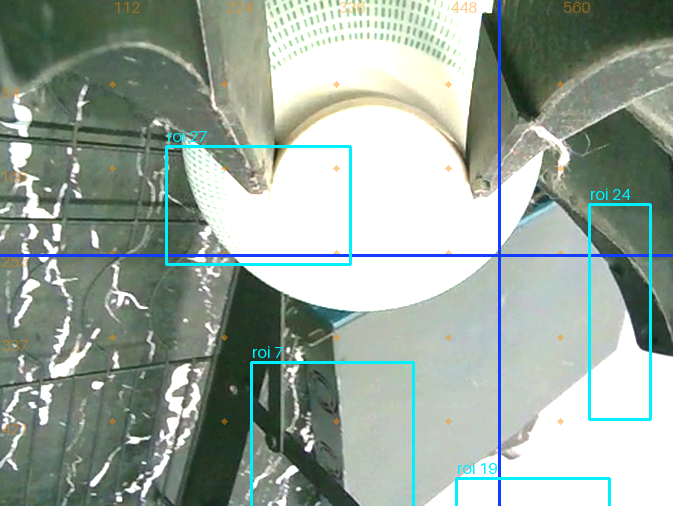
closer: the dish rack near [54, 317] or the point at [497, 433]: dish rack near [54, 317]
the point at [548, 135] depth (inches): 4
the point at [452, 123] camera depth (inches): 6
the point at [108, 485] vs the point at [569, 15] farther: point at [108, 485]
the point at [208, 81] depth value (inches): 3
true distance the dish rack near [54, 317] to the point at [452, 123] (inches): 11
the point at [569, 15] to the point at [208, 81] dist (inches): 2
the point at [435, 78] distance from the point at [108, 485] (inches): 15
